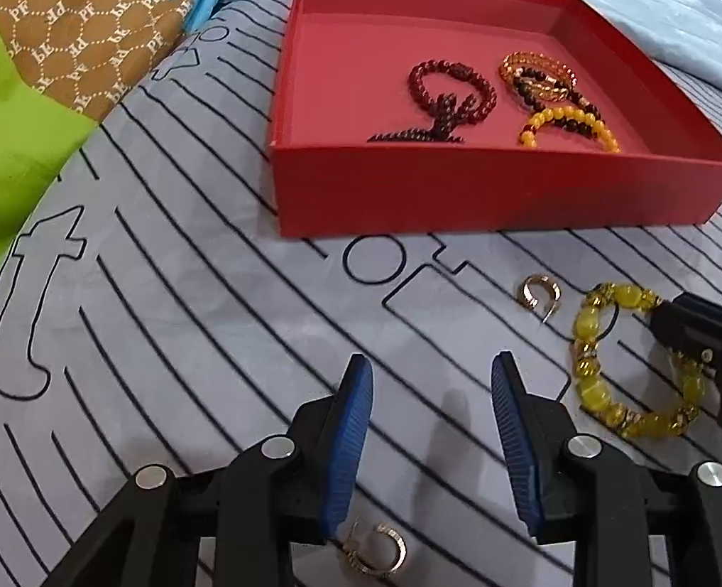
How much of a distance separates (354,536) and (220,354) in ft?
0.25

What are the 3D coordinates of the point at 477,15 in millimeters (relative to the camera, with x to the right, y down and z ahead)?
(91, -234, 304)

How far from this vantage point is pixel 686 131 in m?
0.20

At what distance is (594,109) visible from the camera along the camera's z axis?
0.796 feet

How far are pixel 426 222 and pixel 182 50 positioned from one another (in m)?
0.23

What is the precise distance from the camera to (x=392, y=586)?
0.11 m

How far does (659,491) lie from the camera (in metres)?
0.06

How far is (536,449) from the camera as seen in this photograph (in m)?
0.08

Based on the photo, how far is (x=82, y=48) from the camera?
0.784 ft

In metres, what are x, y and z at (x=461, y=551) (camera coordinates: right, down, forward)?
(0.028, 0.083, 0.120)

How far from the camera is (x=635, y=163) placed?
0.499 ft

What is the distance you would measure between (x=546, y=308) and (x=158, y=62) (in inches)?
12.17

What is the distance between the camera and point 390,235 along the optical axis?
0.18 m

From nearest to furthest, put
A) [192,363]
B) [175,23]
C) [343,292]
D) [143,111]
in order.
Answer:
[192,363] → [343,292] → [143,111] → [175,23]

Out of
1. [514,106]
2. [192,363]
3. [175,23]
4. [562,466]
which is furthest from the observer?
[175,23]

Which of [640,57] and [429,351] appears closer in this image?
[429,351]

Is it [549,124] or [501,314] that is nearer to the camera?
[501,314]

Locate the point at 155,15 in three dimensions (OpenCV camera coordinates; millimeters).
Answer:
(-177, -213, 271)

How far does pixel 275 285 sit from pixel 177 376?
5.2 centimetres

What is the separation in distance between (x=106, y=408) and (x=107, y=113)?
0.20m

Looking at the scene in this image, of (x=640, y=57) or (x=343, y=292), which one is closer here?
(x=343, y=292)

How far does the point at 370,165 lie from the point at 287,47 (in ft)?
0.29

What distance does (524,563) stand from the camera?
4.58 inches
